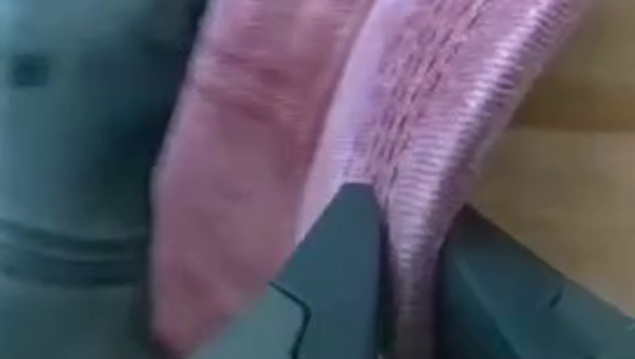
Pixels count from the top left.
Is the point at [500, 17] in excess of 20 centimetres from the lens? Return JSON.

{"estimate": false}

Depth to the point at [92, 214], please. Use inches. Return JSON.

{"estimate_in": 7}

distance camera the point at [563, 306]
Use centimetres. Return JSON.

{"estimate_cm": 7}

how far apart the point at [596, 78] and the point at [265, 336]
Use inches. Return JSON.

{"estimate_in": 5}

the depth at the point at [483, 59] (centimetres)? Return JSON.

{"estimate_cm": 9}

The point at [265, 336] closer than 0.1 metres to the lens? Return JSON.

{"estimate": true}

